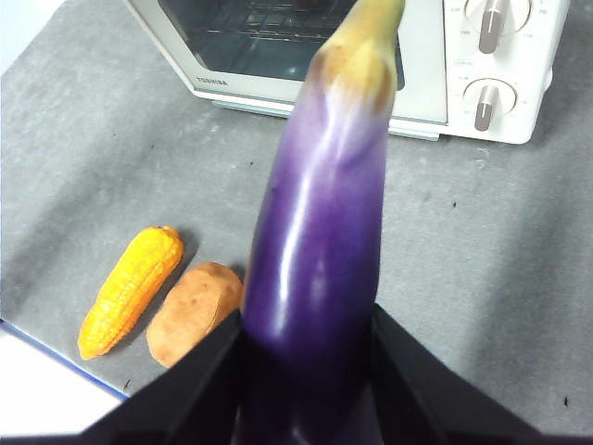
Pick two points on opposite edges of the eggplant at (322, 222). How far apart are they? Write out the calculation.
Real size ≈ 3.1 cm
Edge pixels: (258, 219), (381, 225)
Apparent size = √((381 - 258)² + (225 - 219)²) = 123 px
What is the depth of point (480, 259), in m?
0.34
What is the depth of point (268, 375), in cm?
9.6
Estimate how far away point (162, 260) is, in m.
0.40
